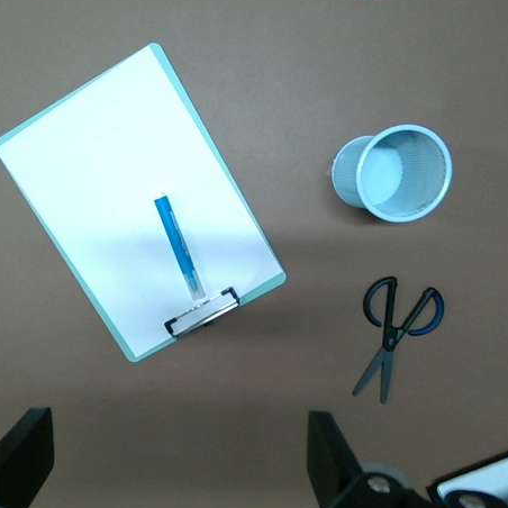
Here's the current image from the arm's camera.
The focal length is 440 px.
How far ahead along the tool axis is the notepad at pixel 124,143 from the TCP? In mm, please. Close to 352 mm.
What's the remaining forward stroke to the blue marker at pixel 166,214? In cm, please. It's 34.4 cm.
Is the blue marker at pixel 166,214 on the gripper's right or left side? Should be left.
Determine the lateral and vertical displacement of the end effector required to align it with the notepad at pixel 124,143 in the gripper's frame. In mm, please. Aligning the claw with the notepad at pixel 124,143 in the gripper frame takes 87 mm left and 158 mm up.
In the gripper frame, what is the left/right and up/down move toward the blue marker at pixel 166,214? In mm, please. The sideways and vertical offset from the gripper's axis to the blue marker at pixel 166,214 is 39 mm left and 77 mm up.
